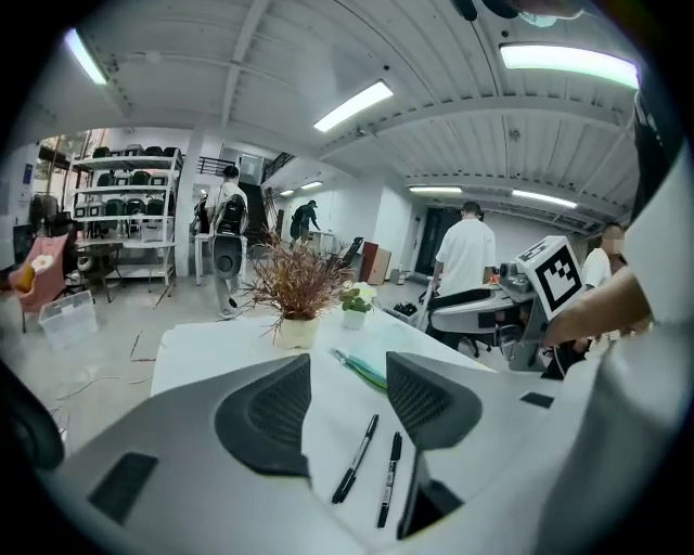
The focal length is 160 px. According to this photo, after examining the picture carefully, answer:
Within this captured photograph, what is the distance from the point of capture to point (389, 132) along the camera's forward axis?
2.02 metres

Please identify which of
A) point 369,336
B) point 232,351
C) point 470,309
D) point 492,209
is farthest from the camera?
point 492,209

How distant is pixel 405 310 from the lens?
7.018ft

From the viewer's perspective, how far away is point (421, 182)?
10.712 feet

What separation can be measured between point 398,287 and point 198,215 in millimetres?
4387

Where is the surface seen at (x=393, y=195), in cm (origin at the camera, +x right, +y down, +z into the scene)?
(106.5, -187.7, 349.4)

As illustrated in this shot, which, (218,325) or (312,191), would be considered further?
(312,191)

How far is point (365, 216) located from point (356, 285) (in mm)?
3437

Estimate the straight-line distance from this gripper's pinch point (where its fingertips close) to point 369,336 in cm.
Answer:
38.5

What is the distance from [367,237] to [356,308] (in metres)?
3.30

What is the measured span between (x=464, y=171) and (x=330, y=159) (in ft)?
9.25

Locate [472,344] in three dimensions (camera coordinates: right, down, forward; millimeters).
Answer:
(1580, 860, 1684)

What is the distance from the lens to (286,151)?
2613 millimetres

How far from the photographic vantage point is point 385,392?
0.914 ft

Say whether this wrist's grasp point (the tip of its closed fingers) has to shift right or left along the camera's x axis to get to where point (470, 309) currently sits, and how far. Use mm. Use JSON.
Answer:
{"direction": "right", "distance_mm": 134}

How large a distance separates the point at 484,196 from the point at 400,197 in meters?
1.98

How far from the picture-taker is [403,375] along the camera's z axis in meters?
0.09

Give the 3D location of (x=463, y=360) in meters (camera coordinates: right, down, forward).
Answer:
(0.347, 0.252, 0.396)

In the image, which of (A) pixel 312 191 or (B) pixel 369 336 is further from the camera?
(A) pixel 312 191

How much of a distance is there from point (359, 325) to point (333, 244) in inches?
147.88

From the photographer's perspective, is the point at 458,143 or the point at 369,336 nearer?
the point at 369,336

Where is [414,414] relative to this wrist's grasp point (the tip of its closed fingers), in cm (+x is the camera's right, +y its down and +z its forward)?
(3.3, 3.1, -3.2)

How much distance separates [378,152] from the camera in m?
2.67

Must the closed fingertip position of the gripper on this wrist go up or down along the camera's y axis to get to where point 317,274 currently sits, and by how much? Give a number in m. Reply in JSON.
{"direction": "up", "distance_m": 0.056}

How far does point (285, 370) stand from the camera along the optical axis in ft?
0.28

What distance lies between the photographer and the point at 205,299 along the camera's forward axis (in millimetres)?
1687

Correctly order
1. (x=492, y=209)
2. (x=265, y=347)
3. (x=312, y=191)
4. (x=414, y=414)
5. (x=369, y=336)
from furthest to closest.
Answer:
(x=312, y=191), (x=492, y=209), (x=369, y=336), (x=265, y=347), (x=414, y=414)
